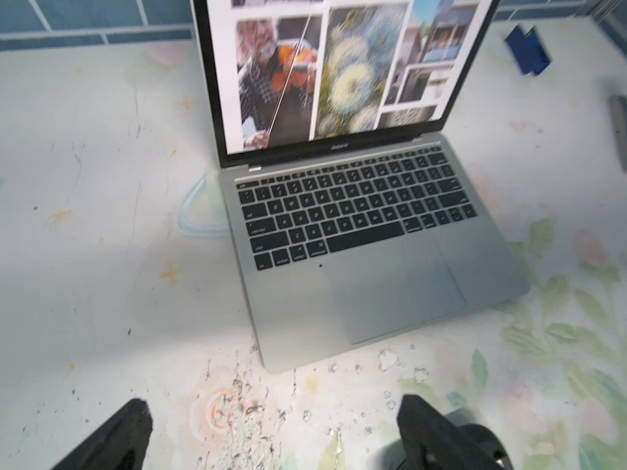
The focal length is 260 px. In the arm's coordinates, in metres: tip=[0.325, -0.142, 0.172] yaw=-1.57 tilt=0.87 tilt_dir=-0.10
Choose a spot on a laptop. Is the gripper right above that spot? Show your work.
Laptop: pixel (373, 250)
Going straight down, the gripper lands at: (254, 380)
Offset right in the picture ≈ 0.127 m
Offset up in the picture ≈ 0.122 m
Picture right, in the arm's axes = (cos(yaw), sin(yaw)) = (cos(-1.57), sin(-1.57)) = (0.001, -1.000)
Picture up, in the arm's axes = (-sin(yaw), cos(yaw)) = (1.000, 0.001)
Move = offset right · picture right + offset up · picture up = 0.127 · (0.001, -1.000) + 0.122 · (1.000, 0.001) = (0.122, -0.127) m
Target = tip + move = (0.325, -0.142) + (0.122, -0.127) = (0.447, -0.269) m
Distance to move = √(0.122² + (-0.127)²) = 0.176 m
Lined up (within 0.02 m)? 0.176 ≥ 0.02, so no
